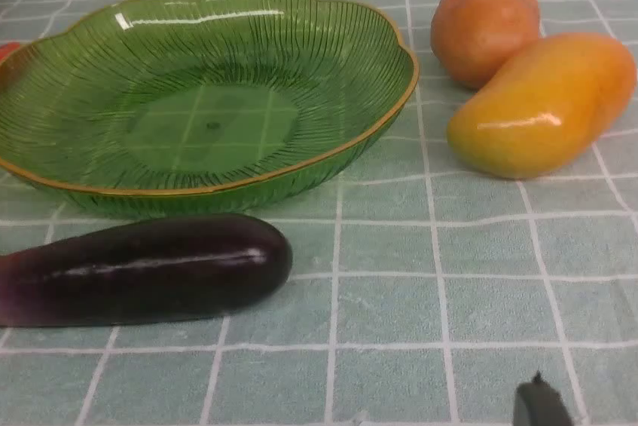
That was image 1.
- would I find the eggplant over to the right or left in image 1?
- left
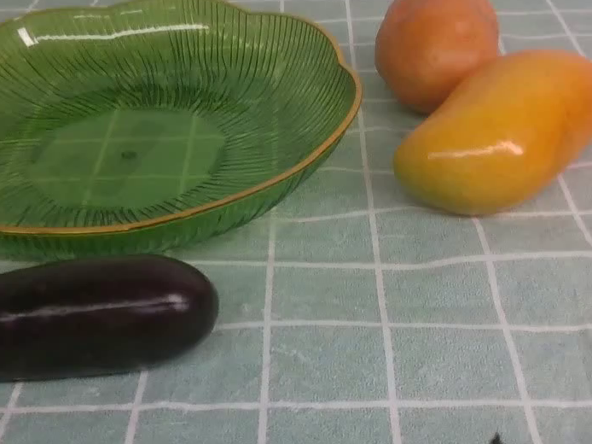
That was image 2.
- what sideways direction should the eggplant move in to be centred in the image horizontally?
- right
